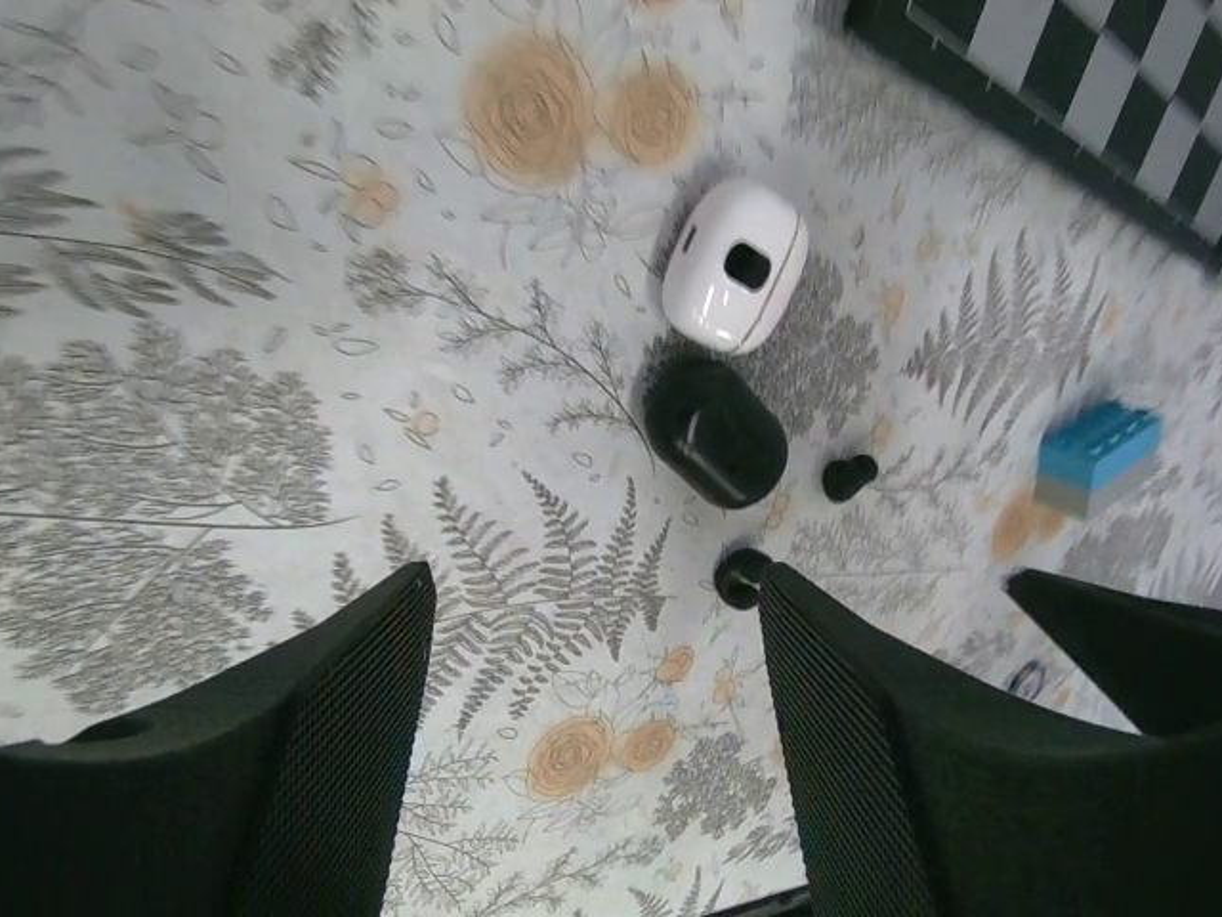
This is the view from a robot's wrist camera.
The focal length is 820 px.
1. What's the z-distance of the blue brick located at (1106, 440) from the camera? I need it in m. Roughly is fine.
0.43 m
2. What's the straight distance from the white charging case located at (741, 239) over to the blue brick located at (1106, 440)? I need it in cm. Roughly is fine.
29 cm
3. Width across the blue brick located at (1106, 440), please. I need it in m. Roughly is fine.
0.04 m
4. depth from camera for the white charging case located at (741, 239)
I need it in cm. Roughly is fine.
25 cm
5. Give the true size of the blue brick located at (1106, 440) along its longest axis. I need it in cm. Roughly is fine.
7 cm
